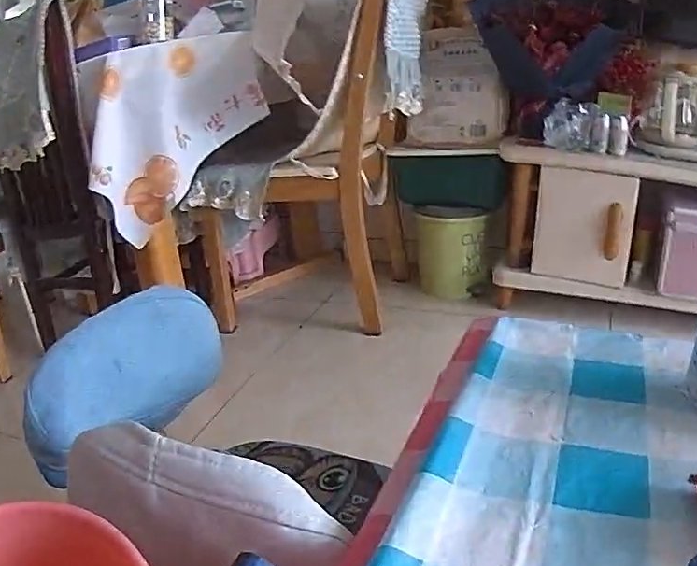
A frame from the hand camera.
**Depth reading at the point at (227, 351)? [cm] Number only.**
146

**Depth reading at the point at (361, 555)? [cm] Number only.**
26

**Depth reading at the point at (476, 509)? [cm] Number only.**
28

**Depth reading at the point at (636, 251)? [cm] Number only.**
131

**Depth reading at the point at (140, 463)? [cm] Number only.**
33

